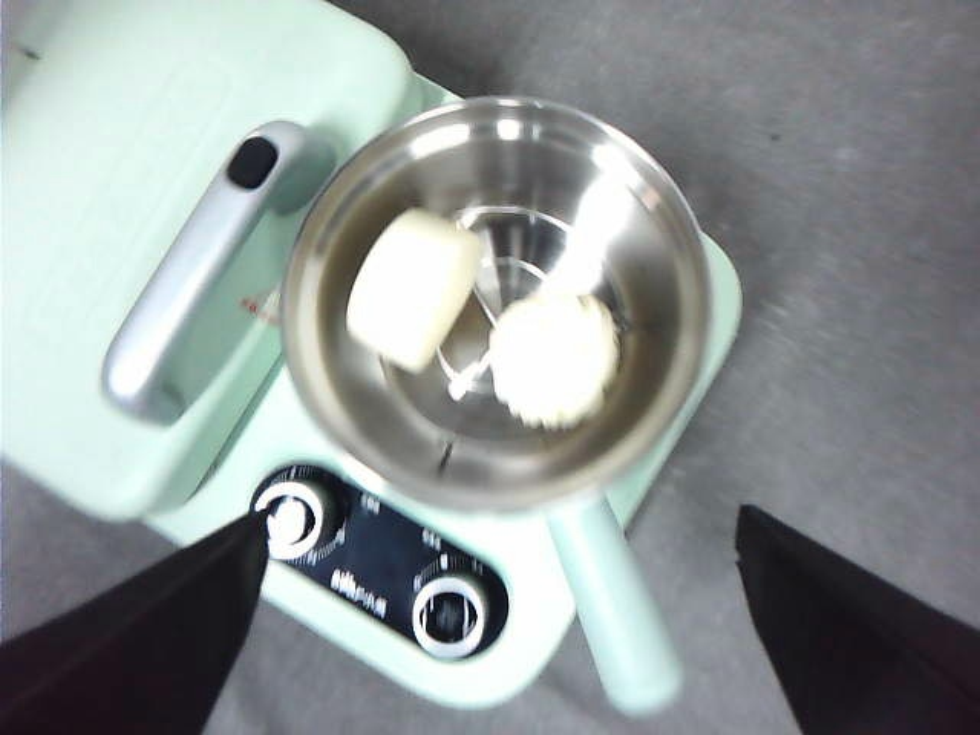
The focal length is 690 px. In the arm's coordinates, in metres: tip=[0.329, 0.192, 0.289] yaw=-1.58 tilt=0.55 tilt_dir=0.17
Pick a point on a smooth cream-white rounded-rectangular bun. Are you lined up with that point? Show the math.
Smooth cream-white rounded-rectangular bun: at (417, 276)
Where the gripper would land: (536, 507)
Error right in the picture: about -0.046 m
Error up in the picture: about 0.084 m
Picture right, in the arm's axes = (cos(yaw), sin(yaw)) = (cos(-1.58), sin(-1.58)) = (-0.009, -1.000)
Picture up, in the arm's axes = (-sin(yaw), cos(yaw)) = (1.000, -0.009)
Move = error right * picture right + error up * picture up = -0.046 * (-0.009, -1.000) + 0.084 * (1.000, -0.009) = (0.084, 0.045) m
Target = tip + move = (0.329, 0.192) + (0.084, 0.045) = (0.413, 0.237) m
Length of the move = sqrt(0.084^2 + 0.045^2) = 0.095 m
Lined up (within 0.02 m)? 0.095 >= 0.02, so no
